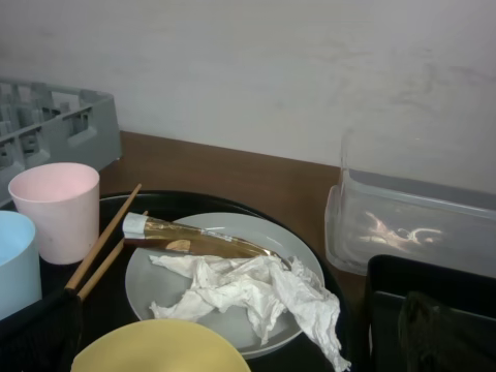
The end effector points straight at the yellow bowl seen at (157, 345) after shifting 6cm to the left and 12cm down.
To center on the chopstick seen at (87, 262), the arm must translate left.
To grasp the pink cup, the jaws have to slide left.
Counting only the direction the gripper points, the pink cup is ahead of the jaw tips by 23cm.
With respect to the gripper tips, the lateral displacement of the plate seen at (153, 284) is 8cm to the left.
The axial distance from the jaws to the chopstick seen at (87, 262) is 19cm.
Only counting the approach direction, the yellow bowl is forward of the fingertip plane by 9cm.
